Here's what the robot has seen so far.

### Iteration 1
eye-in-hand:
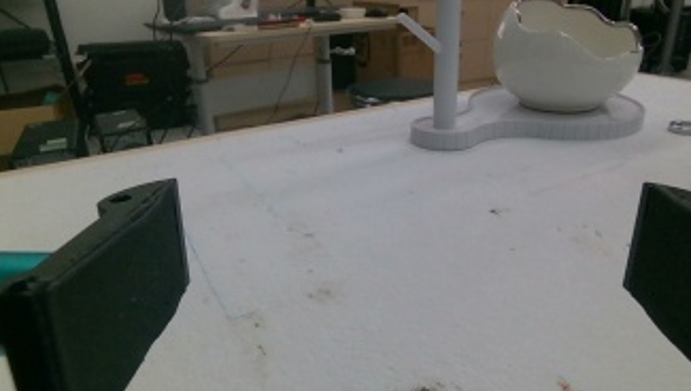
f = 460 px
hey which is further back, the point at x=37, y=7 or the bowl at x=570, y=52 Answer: Between the point at x=37, y=7 and the bowl at x=570, y=52, the object deeper in the scene is the point at x=37, y=7.
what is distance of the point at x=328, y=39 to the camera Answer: By my estimate, the point at x=328, y=39 is 198.2 cm from the camera.
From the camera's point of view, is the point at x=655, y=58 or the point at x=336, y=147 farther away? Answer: Between the point at x=336, y=147 and the point at x=655, y=58, the more distant from the lens is the point at x=655, y=58.

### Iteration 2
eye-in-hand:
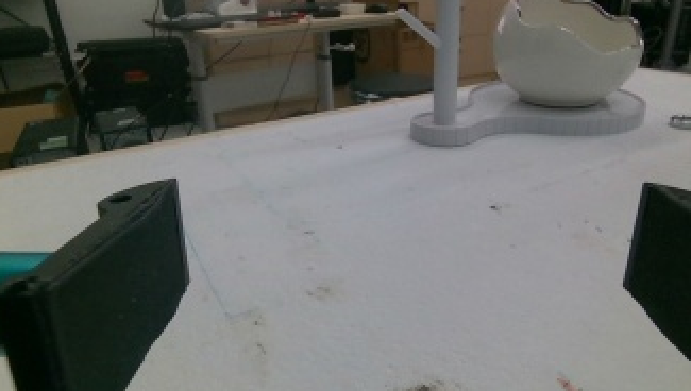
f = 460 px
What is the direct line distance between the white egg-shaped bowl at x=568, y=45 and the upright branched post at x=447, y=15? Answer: The upright branched post at x=447, y=15 lies at a distance from the white egg-shaped bowl at x=568, y=45 of about 11.3 cm.
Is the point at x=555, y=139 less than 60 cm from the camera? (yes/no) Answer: Yes
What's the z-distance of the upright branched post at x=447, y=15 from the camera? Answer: The depth of the upright branched post at x=447, y=15 is 35.7 cm.
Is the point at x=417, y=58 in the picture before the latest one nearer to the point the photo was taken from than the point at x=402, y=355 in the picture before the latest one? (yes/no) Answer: No

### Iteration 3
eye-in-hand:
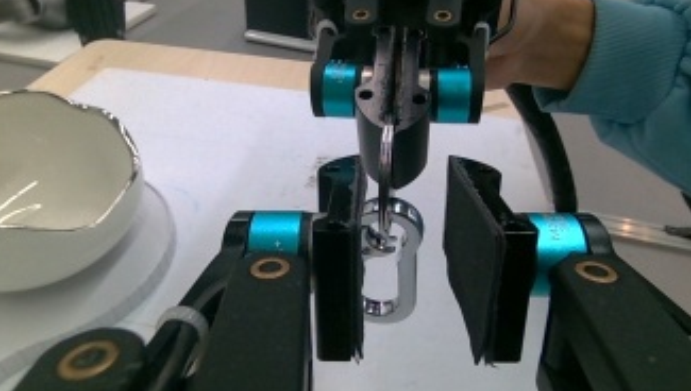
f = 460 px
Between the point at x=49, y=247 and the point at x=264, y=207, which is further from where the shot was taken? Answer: Between the point at x=264, y=207 and the point at x=49, y=247, the greater distance from the camera belongs to the point at x=264, y=207.

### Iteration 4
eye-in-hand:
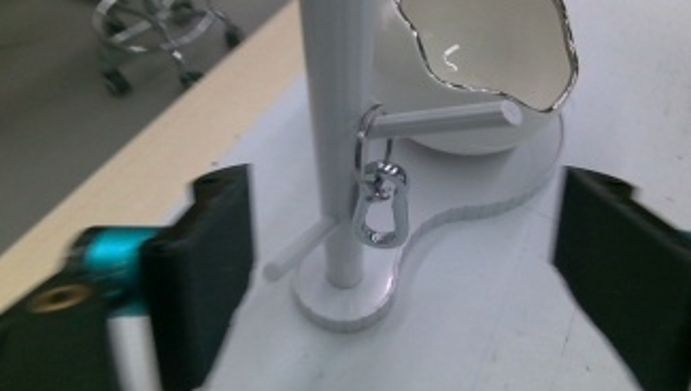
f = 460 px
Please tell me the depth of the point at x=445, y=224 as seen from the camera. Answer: From the lens, the point at x=445, y=224 is about 29.0 cm away.
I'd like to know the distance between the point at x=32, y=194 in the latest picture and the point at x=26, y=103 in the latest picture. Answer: The distance from the point at x=32, y=194 in the latest picture to the point at x=26, y=103 in the latest picture is 31.2 cm.
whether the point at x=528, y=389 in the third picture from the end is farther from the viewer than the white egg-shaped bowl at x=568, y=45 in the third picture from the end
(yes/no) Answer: No
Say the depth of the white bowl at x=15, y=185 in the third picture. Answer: The white bowl at x=15, y=185 in the third picture appears at a camera distance of 32.5 cm.
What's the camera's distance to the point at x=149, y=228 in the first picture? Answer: The range from the camera to the point at x=149, y=228 in the first picture is 8.1 cm.
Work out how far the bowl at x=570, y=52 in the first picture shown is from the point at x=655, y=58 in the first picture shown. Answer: In the real scene, the bowl at x=570, y=52 in the first picture shown and the point at x=655, y=58 in the first picture shown are separated by 377.8 cm, point to point.
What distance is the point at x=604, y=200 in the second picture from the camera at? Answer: Along the camera's viewing axis, the point at x=604, y=200 in the second picture is 28.7 cm out.
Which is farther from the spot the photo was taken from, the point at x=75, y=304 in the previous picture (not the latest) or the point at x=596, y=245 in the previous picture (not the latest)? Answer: Of the point at x=75, y=304 in the previous picture (not the latest) and the point at x=596, y=245 in the previous picture (not the latest), the one sitting further away is the point at x=75, y=304 in the previous picture (not the latest).
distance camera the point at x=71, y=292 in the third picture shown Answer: Looking through the camera, the point at x=71, y=292 in the third picture shown is about 30.3 cm away.
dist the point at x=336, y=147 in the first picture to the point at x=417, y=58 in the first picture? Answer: A string stretched from the point at x=336, y=147 in the first picture to the point at x=417, y=58 in the first picture would measure 194.5 cm.
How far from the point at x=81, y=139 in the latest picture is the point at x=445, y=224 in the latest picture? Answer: Straight-line distance, the point at x=445, y=224 in the latest picture to the point at x=81, y=139 in the latest picture: 114.2 cm.
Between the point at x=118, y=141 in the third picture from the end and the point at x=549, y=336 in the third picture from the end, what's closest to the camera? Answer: Between the point at x=549, y=336 in the third picture from the end and the point at x=118, y=141 in the third picture from the end, the nearer to the camera turns out to be the point at x=549, y=336 in the third picture from the end.
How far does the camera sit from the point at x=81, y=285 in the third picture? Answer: Measured from the camera, the point at x=81, y=285 in the third picture is 30.8 cm away.
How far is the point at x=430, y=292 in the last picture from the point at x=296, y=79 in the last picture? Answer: From the point at x=430, y=292 in the last picture to the point at x=296, y=79 in the last picture it is 19.7 cm.
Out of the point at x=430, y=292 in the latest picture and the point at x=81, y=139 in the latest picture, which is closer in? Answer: Of the two, the point at x=430, y=292 in the latest picture and the point at x=81, y=139 in the latest picture, the one nearest the camera is the point at x=430, y=292 in the latest picture.
